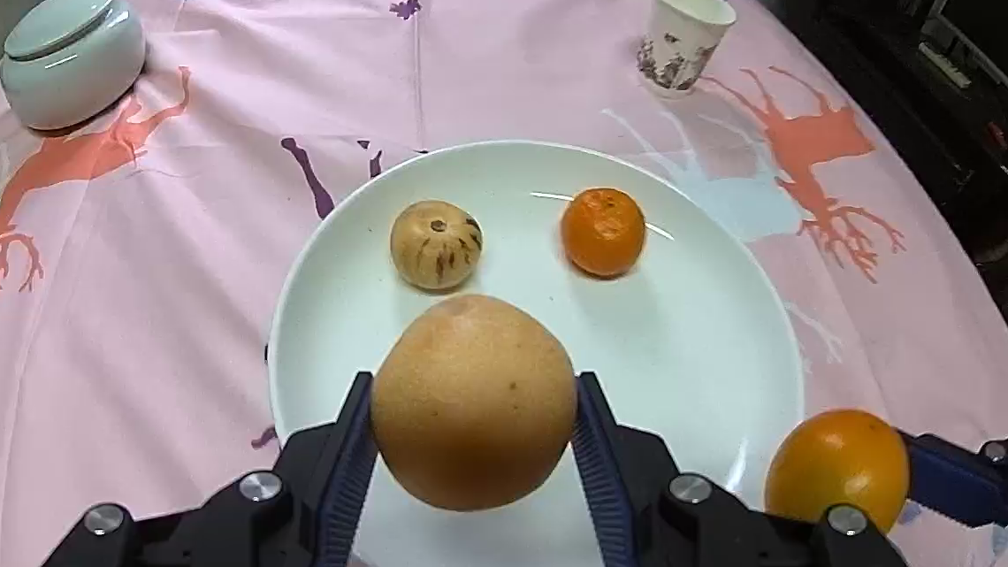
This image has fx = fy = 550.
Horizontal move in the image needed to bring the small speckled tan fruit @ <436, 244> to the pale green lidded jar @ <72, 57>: left.
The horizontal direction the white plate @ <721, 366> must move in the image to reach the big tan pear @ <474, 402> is left.
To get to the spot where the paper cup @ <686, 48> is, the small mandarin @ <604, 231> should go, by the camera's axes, 0.10 metres right, 0.14 metres up and 0.11 metres forward.
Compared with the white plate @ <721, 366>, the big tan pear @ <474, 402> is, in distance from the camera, closer.
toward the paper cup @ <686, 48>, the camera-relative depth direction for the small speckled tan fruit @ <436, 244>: farther
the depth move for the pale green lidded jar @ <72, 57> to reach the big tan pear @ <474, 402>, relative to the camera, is closer
